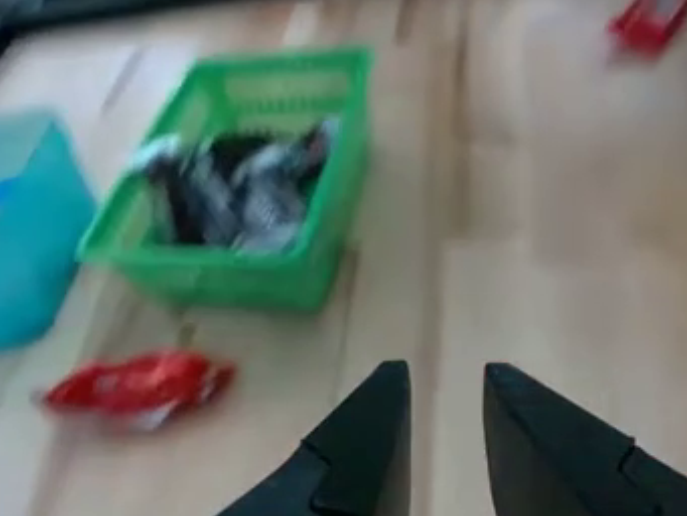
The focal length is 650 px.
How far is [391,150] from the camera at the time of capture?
1.255 ft

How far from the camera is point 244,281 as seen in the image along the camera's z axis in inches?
11.65

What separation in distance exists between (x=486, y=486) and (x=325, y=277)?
124mm

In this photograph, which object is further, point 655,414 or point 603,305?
point 603,305

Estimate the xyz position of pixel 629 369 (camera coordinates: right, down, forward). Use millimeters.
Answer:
(116, 45, 256)

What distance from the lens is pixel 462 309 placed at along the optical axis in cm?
29.7

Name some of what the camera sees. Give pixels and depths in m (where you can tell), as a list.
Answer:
- green mesh basket (266, 271)
- loose shiny red wrapped bar (142, 385): 0.293 m

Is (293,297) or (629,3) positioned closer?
(293,297)

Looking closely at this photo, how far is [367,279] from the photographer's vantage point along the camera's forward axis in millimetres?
323

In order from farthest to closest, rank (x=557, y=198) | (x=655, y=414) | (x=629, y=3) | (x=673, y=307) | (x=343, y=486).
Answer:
1. (x=629, y=3)
2. (x=557, y=198)
3. (x=673, y=307)
4. (x=655, y=414)
5. (x=343, y=486)

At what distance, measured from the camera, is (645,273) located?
0.284 metres

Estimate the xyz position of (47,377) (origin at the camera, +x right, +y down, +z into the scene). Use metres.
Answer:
(-0.148, 0.060, 0.336)

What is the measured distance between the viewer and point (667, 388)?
0.247 m

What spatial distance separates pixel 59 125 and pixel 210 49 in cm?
17.3

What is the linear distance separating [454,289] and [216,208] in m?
0.120

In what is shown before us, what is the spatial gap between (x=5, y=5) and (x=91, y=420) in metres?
0.474

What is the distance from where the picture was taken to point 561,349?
270 mm

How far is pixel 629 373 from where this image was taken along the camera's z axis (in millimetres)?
255
